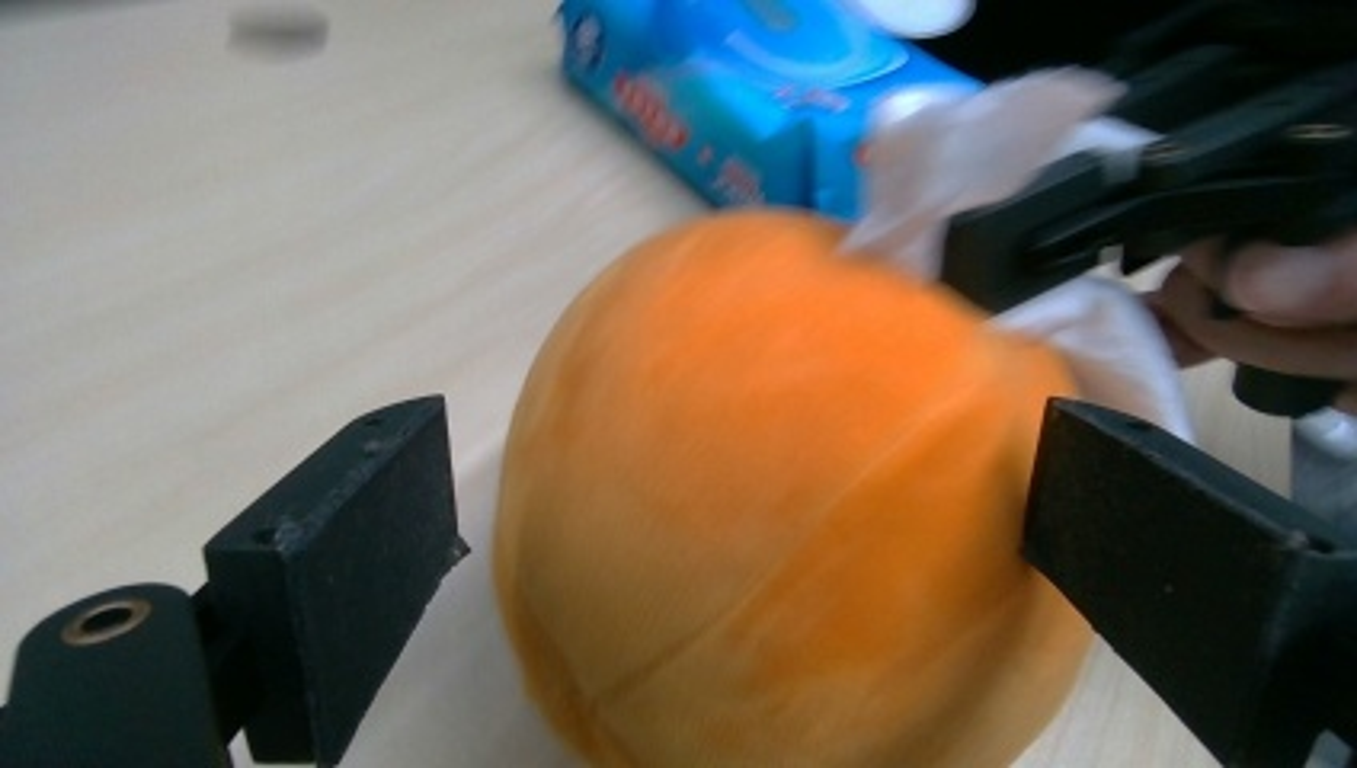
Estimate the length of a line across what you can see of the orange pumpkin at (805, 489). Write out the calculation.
Physical size ~ 7.4 cm
Edges: (500, 489), (1025, 489)
Apparent size = 1025 - 500 = 525 px
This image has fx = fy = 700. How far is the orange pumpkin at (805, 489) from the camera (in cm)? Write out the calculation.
Depth = focal length * physical size / apparent size = 700 * 7.4 / 525 = 9.9 cm
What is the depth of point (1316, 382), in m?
0.185
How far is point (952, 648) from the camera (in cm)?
9.5
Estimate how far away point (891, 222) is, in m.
0.131
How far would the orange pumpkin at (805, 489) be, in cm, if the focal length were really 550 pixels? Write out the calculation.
Depth = focal length * physical size / apparent size = 550 * 7.4 / 525 = 7.8 cm
